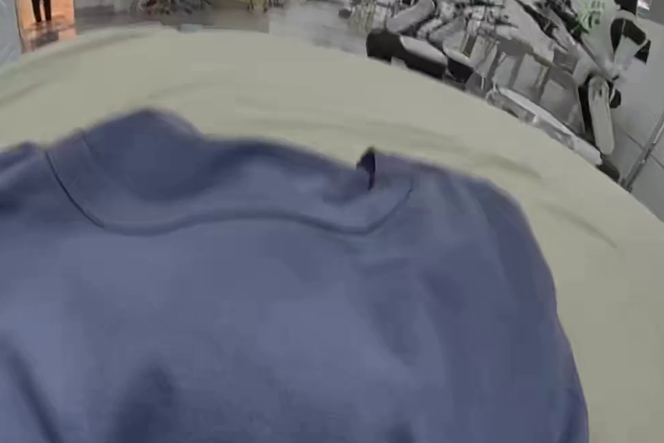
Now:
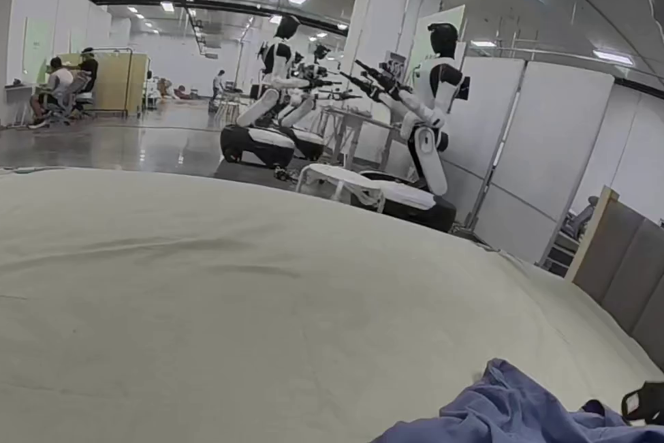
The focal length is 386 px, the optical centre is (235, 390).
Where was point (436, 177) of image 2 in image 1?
[604, 134]
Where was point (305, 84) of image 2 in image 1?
[462, 1]
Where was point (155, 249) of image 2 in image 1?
[468, 151]
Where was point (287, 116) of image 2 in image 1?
[436, 31]
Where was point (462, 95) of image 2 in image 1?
[642, 56]
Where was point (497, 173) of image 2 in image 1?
[658, 148]
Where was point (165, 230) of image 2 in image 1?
[454, 127]
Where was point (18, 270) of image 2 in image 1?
[285, 125]
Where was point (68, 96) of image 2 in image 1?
out of view
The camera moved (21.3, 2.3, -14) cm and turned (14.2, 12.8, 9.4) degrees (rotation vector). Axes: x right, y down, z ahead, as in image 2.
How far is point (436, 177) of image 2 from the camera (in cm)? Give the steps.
Match in image 1: (604, 134)
Lens distortion: too large to triangulate
Estimated depth ~ 215.3 cm
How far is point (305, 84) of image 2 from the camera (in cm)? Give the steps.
Match in image 1: (462, 1)
Lens distortion: too large to triangulate
Estimated depth ~ 281.7 cm
